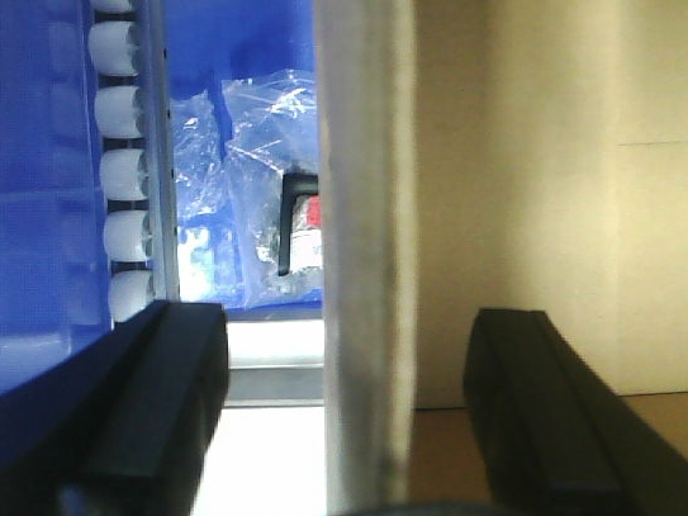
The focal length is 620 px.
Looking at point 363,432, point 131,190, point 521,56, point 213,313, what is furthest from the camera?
point 131,190

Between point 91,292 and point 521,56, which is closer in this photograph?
point 521,56

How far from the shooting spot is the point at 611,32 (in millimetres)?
292

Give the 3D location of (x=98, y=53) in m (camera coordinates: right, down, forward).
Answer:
(-0.141, -0.117, 0.353)

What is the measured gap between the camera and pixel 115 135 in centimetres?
35.8

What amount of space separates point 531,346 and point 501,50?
0.717 feet

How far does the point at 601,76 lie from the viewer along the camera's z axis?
0.295 meters

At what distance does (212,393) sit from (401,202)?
0.178 ft

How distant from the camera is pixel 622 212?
0.306 meters

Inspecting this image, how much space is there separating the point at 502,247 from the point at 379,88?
24.4 centimetres

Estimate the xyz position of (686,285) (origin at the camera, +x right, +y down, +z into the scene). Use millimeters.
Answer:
(168, 13, 314)

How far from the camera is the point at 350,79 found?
75 millimetres

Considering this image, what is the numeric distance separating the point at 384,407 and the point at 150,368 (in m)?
0.038

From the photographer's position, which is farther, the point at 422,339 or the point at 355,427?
the point at 422,339

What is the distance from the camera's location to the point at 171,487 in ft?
0.275

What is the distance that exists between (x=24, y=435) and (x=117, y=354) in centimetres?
2.2

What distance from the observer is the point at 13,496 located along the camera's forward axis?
6.4 cm

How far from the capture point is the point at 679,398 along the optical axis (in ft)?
1.050

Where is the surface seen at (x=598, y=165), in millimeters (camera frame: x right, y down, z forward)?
(123, -45, 302)

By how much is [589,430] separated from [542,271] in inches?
9.12

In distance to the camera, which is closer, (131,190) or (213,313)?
(213,313)

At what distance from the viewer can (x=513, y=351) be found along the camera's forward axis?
10.3 centimetres

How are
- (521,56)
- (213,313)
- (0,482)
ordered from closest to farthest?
(0,482), (213,313), (521,56)
